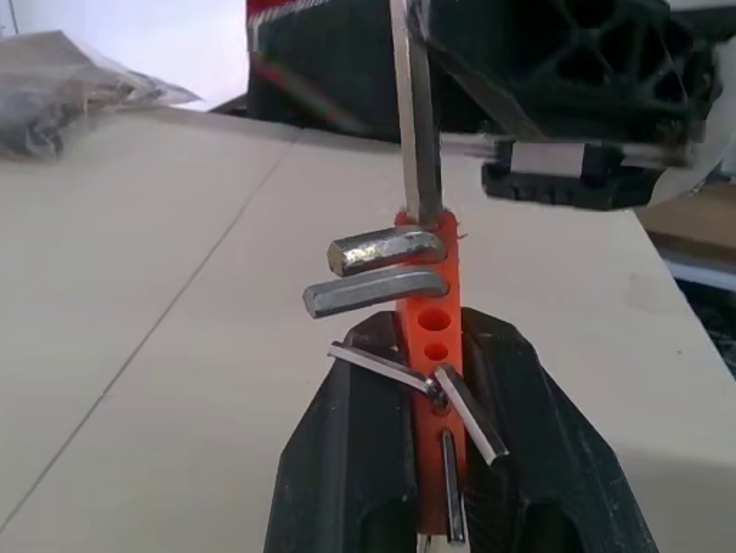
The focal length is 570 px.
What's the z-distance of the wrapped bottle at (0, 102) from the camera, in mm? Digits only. 510
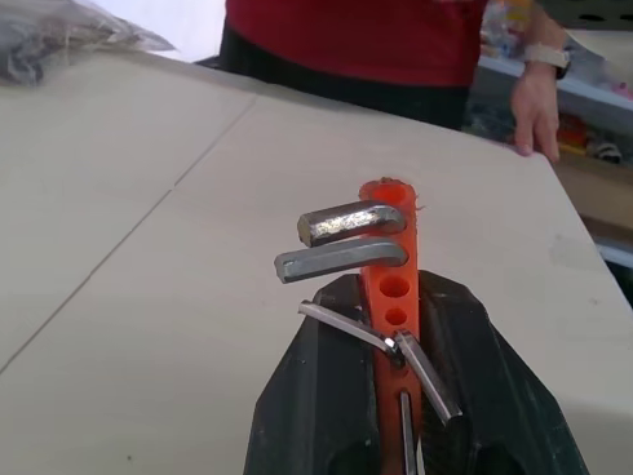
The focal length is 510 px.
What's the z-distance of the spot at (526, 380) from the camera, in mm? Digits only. 66
